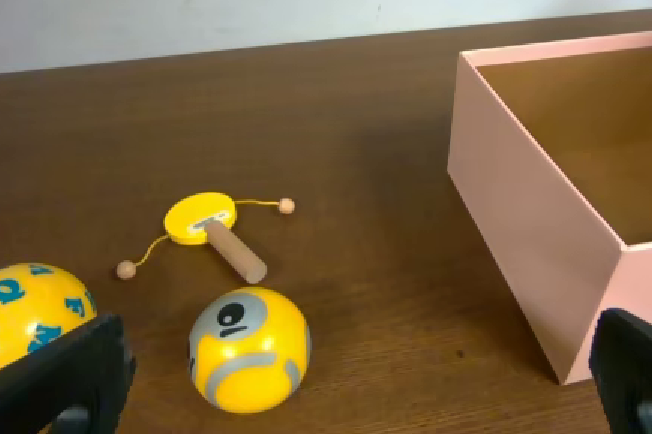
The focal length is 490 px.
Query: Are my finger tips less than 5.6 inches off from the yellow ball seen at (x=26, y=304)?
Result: nope
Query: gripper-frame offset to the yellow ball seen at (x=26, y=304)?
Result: 6.2 inches left, 3.3 inches down, 4.0 inches forward
